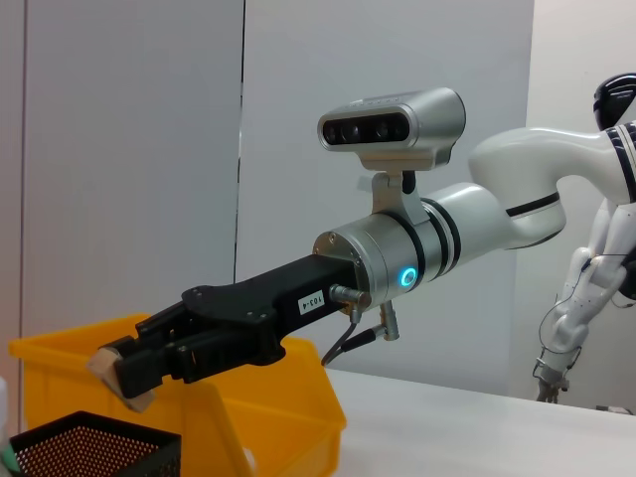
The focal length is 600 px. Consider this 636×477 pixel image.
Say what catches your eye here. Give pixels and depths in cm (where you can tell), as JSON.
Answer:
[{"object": "eraser", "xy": [106, 365]}, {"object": "holder", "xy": [94, 448], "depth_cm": 34.4}]

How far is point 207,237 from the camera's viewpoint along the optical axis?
33.30 inches

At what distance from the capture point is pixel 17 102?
523 mm

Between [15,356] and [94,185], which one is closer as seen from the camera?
[15,356]

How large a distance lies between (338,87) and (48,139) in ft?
1.415

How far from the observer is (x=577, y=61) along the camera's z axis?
2.470 m

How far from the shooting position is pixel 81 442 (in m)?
0.346

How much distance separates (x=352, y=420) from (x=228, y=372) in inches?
7.88

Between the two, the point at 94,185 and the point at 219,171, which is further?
the point at 219,171

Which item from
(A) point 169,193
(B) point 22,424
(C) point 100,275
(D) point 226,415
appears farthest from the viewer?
(A) point 169,193

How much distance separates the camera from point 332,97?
2.841ft

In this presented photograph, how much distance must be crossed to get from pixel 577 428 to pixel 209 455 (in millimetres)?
467

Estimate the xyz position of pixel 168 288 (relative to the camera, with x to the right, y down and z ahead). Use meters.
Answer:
(-0.179, 0.060, 0.761)

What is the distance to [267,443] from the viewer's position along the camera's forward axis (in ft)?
1.653

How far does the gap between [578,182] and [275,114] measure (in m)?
1.979

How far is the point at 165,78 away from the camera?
28.64 inches

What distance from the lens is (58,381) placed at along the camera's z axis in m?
0.437

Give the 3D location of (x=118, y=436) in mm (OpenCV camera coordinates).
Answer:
(-107, 109, 339)
